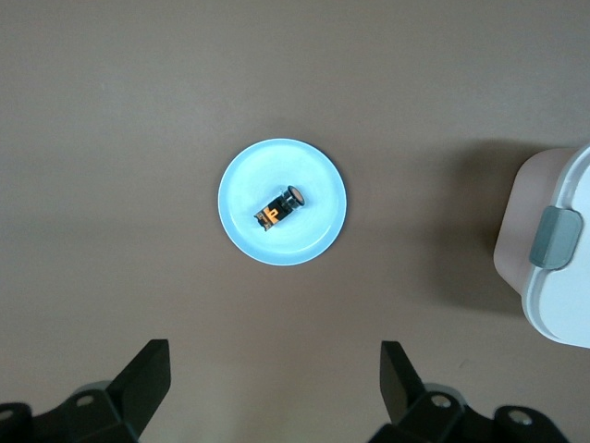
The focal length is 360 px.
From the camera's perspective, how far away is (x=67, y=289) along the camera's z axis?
593 millimetres

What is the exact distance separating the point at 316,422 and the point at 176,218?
42.4cm

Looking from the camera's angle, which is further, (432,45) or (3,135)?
(3,135)

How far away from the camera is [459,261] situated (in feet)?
1.77

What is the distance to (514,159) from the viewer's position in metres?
0.50

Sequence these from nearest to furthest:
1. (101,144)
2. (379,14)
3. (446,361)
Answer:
1. (379,14)
2. (101,144)
3. (446,361)

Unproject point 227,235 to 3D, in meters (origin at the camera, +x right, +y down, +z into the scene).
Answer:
(-0.105, 0.022, 0.554)

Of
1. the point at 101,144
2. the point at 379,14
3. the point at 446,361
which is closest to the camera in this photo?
the point at 379,14

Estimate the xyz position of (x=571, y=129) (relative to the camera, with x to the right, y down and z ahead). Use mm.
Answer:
(379, -127, 486)

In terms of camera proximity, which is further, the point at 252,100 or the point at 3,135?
the point at 3,135

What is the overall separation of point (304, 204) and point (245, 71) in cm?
20.4

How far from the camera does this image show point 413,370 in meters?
0.12

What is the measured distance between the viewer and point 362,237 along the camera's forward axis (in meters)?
0.54

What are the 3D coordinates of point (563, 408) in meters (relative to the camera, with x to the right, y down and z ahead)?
(0.445, 0.310, 0.583)

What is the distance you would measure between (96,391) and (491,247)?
55.1 cm

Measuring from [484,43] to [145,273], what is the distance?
595 millimetres

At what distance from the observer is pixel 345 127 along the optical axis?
1.659 feet

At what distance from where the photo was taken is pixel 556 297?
0.38 m

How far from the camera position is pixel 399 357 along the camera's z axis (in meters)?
0.13

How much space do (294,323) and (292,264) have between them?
0.11 metres

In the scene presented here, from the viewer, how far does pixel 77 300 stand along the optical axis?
59.6 centimetres

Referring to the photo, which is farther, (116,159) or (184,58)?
(116,159)

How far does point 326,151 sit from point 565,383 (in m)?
0.54
